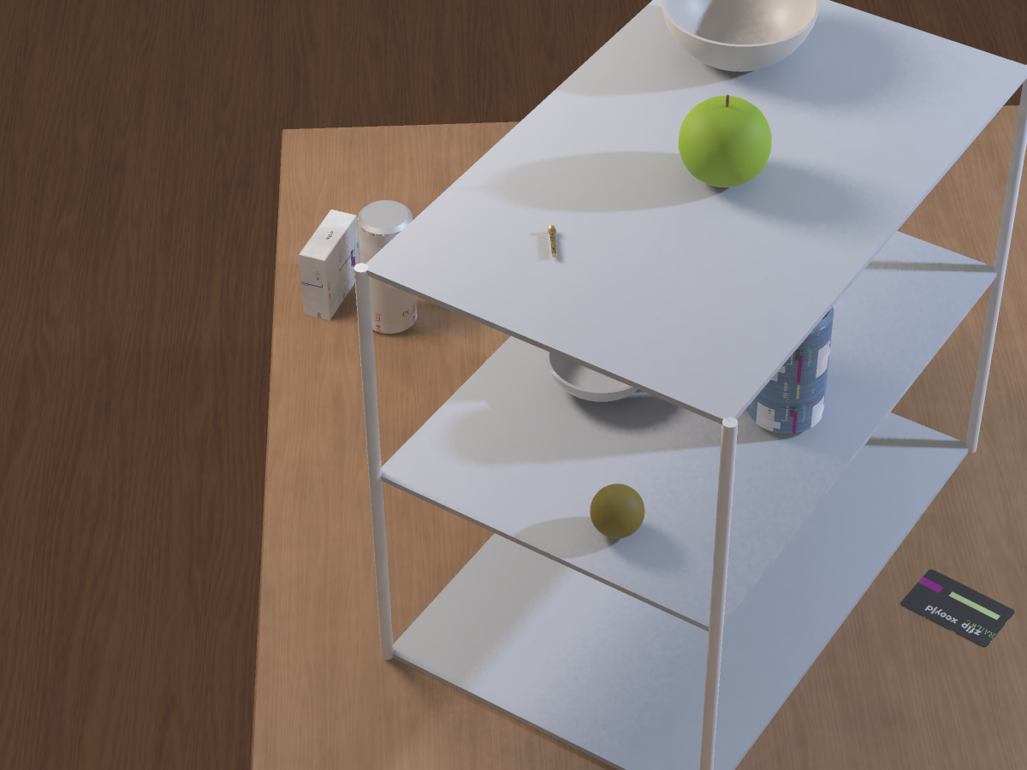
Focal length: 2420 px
please estimate depth for the box at <329, 264>
Tell me briefly. Answer: About 2.39 metres.
How long is the card in actual size? Tell me briefly. Answer: Maybe 0.08 metres.
Checking: how far is the card from my camera right now? Tell me briefly. Answer: 2.13 metres, roughly.
Give an estimate of the distance between the card at <958, 607> and the bolt at <553, 242>. Tell me briefly. Answer: I get 0.57 metres.
